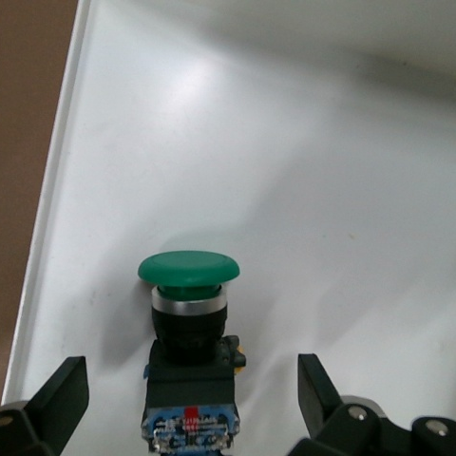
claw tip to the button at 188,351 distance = 0.6 centimeters
